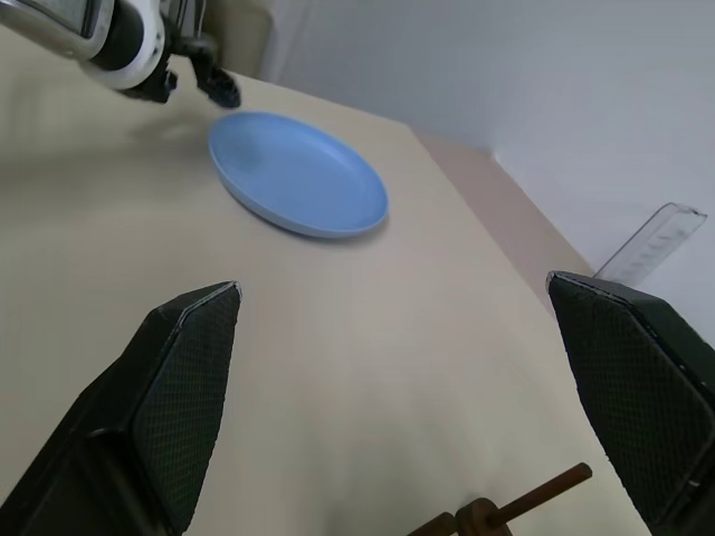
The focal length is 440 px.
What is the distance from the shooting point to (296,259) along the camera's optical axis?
15.10 inches

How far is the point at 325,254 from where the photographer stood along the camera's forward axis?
40.7 centimetres

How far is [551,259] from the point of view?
2.102 ft

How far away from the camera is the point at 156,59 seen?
0.321 meters

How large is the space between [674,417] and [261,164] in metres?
0.441

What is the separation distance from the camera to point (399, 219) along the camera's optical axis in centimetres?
52.5

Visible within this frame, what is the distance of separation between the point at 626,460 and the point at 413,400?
0.851 ft

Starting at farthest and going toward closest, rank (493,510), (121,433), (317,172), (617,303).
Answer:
1. (317,172)
2. (493,510)
3. (617,303)
4. (121,433)

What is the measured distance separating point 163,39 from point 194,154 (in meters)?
0.117

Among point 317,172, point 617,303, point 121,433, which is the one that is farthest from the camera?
point 317,172

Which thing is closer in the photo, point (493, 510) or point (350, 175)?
point (493, 510)

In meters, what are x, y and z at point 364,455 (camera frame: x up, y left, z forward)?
(-0.117, -0.008, 0.275)

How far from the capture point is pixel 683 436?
60mm

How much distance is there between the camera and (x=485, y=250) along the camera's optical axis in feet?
1.848

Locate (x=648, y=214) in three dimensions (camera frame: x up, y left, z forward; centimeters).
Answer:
(7.3, -40.7, 59.9)

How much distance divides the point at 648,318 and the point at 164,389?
0.248 ft

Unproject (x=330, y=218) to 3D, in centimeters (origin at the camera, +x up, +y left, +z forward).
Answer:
(5.0, 2.2, 44.6)

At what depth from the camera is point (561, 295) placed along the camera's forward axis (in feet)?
0.313

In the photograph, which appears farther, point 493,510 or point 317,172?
point 317,172

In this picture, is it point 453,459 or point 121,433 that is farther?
point 453,459

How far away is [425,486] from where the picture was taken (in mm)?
277

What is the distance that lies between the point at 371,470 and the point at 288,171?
0.320 m

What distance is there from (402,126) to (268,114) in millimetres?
322
